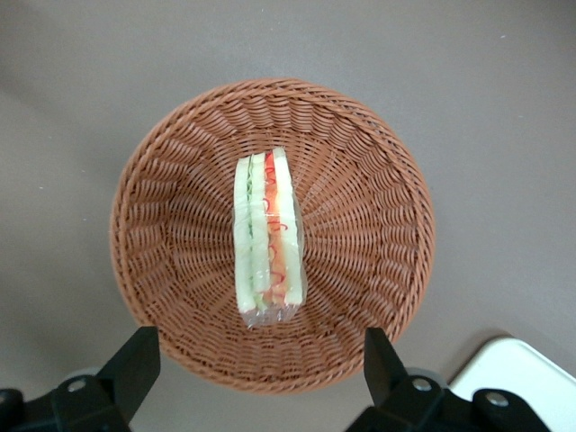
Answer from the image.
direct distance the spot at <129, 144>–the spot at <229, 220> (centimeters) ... 13
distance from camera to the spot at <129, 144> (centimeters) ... 35
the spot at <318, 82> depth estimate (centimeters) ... 34
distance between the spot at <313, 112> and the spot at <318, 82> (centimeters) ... 5
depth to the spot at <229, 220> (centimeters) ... 35
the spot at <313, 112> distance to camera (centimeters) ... 31
